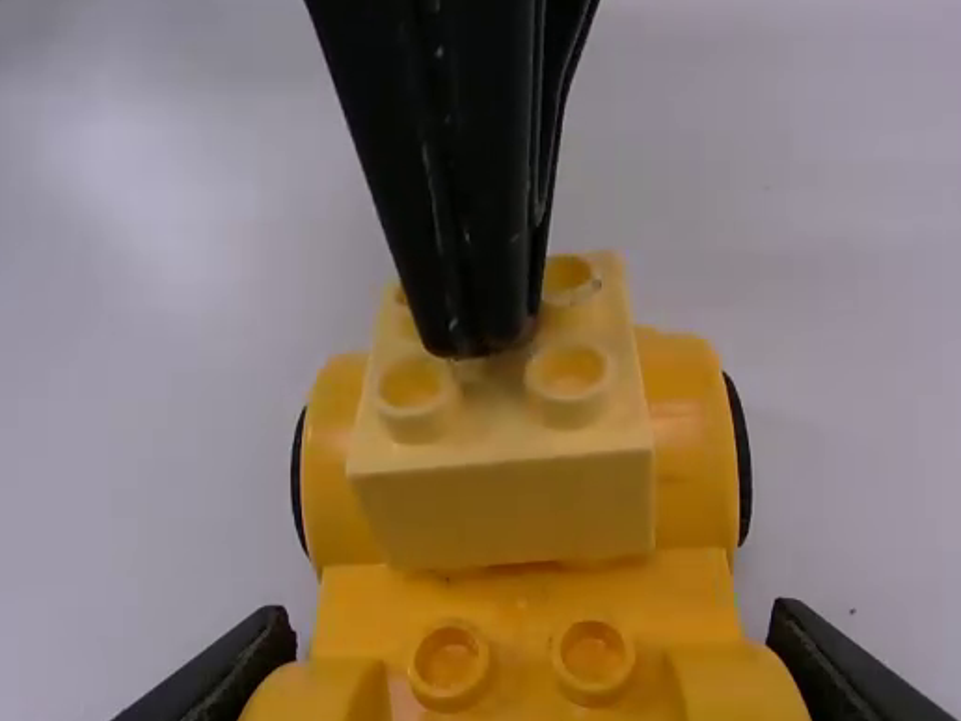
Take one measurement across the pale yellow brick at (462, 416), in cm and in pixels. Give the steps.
Actual size: about 3.2 cm
Edge pixels: (355, 424), (646, 404)
Size in pixels = sqrt((646 - 355)^2 + (424 - 404)^2) = 292 px
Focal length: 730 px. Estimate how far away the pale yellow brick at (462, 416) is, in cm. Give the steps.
Distance from the camera = focal length * actual size / size in pixels = 730 * 3.2 / 292 = 8.0 cm
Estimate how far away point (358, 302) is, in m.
0.161
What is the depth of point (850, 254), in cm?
16.0
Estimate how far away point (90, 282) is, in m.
0.174
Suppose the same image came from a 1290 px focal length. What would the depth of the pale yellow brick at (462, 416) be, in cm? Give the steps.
Distance from the camera = focal length * actual size / size in pixels = 1290 * 3.2 / 292 = 14.1 cm
